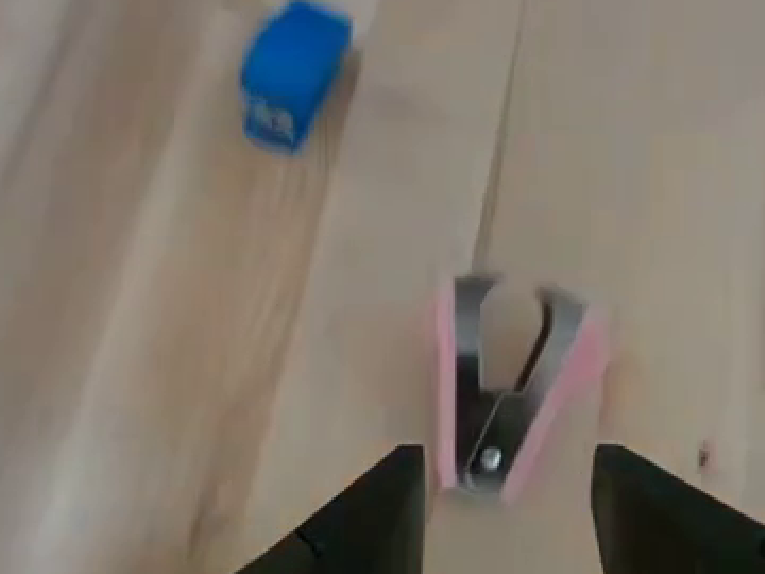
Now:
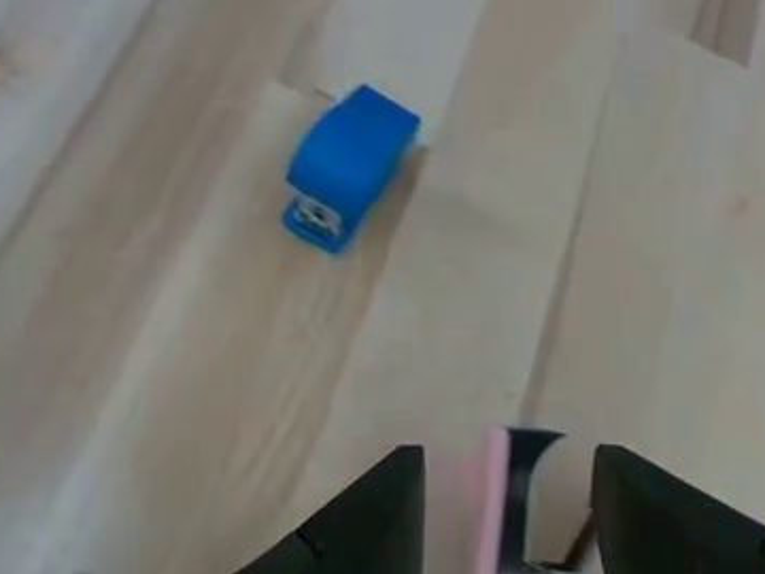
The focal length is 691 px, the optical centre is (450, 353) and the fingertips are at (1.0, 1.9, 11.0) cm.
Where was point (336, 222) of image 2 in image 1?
[290, 124]
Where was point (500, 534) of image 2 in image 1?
[455, 365]
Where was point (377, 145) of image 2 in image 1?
[316, 52]
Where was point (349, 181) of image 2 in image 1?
[296, 86]
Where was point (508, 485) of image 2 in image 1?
[457, 325]
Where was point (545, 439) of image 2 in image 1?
[487, 285]
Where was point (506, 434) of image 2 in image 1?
[453, 283]
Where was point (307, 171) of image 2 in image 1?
[258, 77]
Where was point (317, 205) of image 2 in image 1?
[272, 108]
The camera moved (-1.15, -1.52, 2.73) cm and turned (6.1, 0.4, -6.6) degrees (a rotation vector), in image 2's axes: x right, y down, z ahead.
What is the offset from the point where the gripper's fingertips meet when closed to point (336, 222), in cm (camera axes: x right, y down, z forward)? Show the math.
Same point in image 1: (290, 124)
Lens distortion: small
Without the rotation = (290, 124) rotated by (-6.1, -0.4, 6.6) degrees = (312, 186)
Disparity in y = 186 − 222 = -36 px
Pixels from centre = 186 − 353 = -167 px
Depth = (focal length × move down − pixels from centre × move ahead) / disparity = (691 × (-1.52) − (-167) × 2.73) / (-36) = (-1050.32 − (-455.91)) / (-36) = -594.41 / (-36) = 16.5 cm
Right of the camera = (x − centre x) × depth / focal length = (336 − 450) × 16.5 / 691 = -2.7 cm
Down from the camera = (y − centre y) × depth / focal length = (222 − 353) × 16.5 / 691 = -3.1 cm
From the fingertips = (right, down, depth) − fingertips = (-2.7, -3.1, 16.5) − (1.0, 1.9, 11.0) = (-3.7, -5.0, 5.5) cm
Would the fingertips close on that exact spot? no
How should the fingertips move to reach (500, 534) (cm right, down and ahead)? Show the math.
Same point in image 1: (455, 365)
Lens distortion: small
Without the rotation = (455, 365) rotated by (-6.1, -0.4, 6.6) degrees = (445, 439)
Disparity in y = 439 − 534 = -95 px
Pixels from centre = 439 − 353 = 86 px
Depth = (focal length × move down − pixels from centre × move ahead) / disparity = (691 × (-1.52) − 86 × 2.73) / (-95) = (-1050.32 − 234.78) / (-95) = -1285.1 / (-95) = 13.5 cm
Right of the camera = (x − centre x) × depth / focal length = (500 − 450) × 13.5 / 691 = 1.0 cm
Down from the camera = (y − centre y) × depth / focal length = (534 − 353) × 13.5 / 691 = 3.5 cm
From the fingertips = (right, down, depth) − fingertips = (1.0, 3.5, 13.5) − (1.0, 1.9, 11.0) = (0.0, 1.6, 2.5) cm
Would the fingertips close on that exact spot? no
